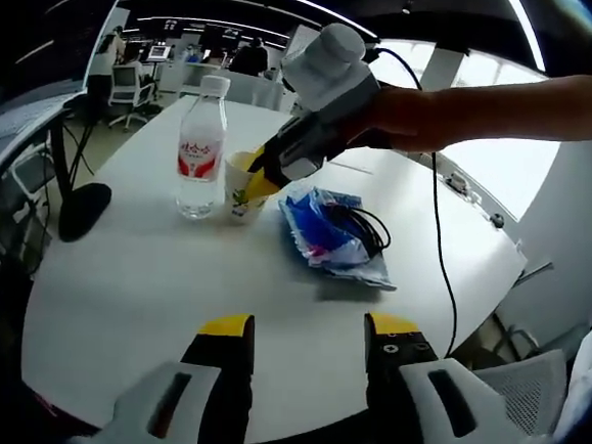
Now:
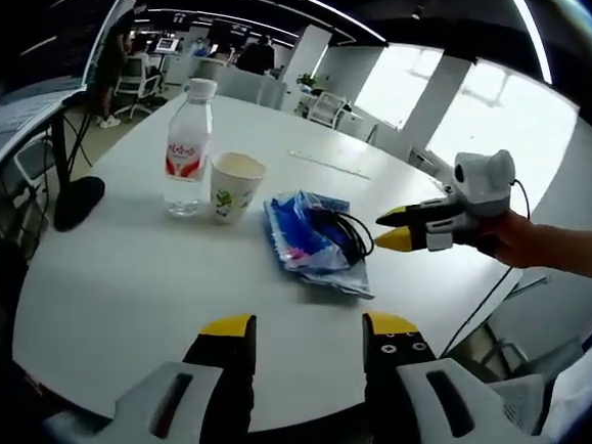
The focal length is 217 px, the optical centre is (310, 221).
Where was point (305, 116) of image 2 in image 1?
hidden
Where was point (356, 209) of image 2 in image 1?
[368, 203]
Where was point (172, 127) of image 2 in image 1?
[183, 126]
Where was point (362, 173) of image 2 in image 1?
[366, 169]
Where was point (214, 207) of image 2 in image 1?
[229, 207]
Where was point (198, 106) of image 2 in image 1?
[212, 104]
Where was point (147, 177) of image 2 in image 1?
[155, 181]
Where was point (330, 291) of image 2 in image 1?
[353, 285]
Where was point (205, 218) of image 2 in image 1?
[219, 220]
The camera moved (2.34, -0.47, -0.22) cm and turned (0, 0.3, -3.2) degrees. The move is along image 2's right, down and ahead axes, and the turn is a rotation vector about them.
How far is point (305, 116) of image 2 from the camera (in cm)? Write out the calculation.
Same point in image 1: hidden, so can't triangulate
Depth ≈ 339.3 cm
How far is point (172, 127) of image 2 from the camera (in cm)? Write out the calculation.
Same point in image 1: (183, 126)
Lens distortion: too large to triangulate
Depth ≈ 18.3 cm
